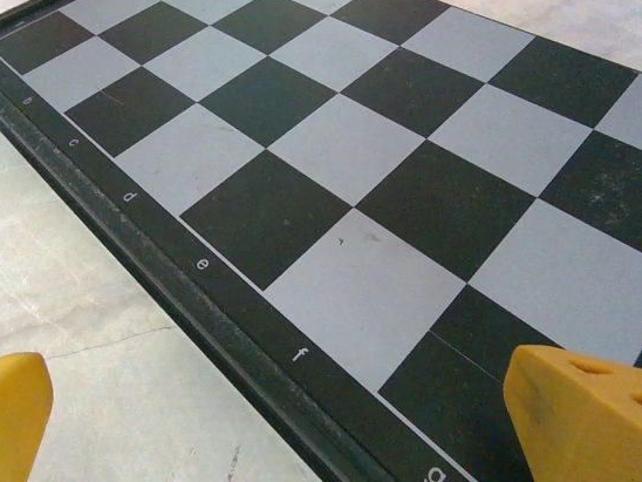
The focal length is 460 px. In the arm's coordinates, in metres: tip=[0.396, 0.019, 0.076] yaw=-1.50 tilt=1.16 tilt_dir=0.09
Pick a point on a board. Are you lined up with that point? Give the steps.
Board: pixel (375, 188)
Where the gripper would land if lowered straight down: (281, 413)
Error right in the picture: about 0.033 m
Error up in the picture: about 0.069 m
Picture right, in the arm's axes = (cos(yaw), sin(yaw)) = (cos(-1.50), sin(-1.50)) = (0.071, -0.997)
Picture up, in the arm's axes = (-sin(yaw), cos(yaw)) = (0.997, 0.071)
Move = error right * picture right + error up * picture up = 0.033 * (0.071, -0.997) + 0.069 * (0.997, 0.071) = (0.071, -0.028) m
New position = tip + move = (0.396, 0.019) + (0.071, -0.028) = (0.467, -0.009) m
Distance to move = sqrt(0.071^2 + (-0.028)^2) = 0.076 m
Lined up (within 0.02 m)? 0.076 >= 0.02, so no
